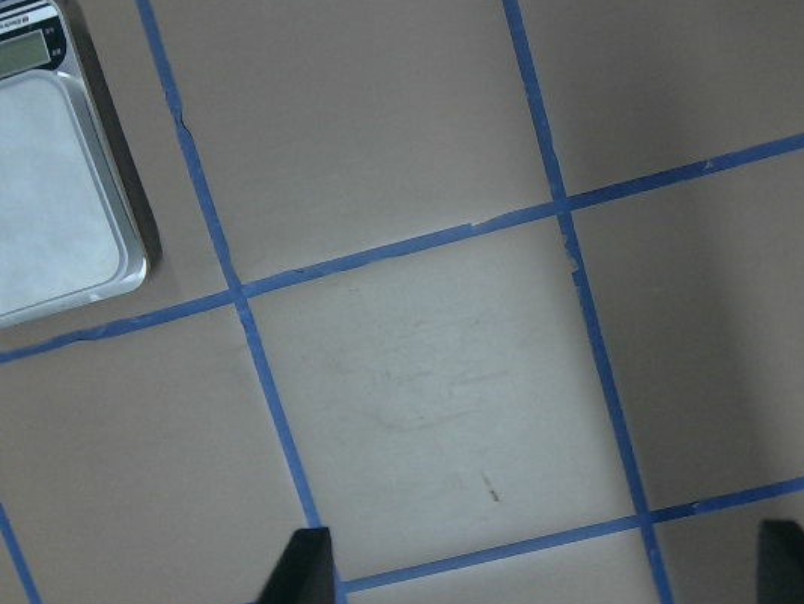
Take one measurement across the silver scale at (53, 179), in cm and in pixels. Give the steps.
Real span ≈ 19.1 cm
Opposite edges: (80, 27), (80, 305)
Apparent span = 305 - 27 = 278 px
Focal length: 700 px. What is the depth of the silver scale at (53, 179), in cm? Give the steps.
Depth = focal length * real span / apparent span = 700 * 19.1 / 278 = 48.1 cm
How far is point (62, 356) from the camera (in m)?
0.518
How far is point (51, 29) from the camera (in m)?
0.458
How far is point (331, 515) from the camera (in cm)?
52.8
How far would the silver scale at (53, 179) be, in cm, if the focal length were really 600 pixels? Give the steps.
Depth = focal length * real span / apparent span = 600 * 19.1 / 278 = 41.2 cm
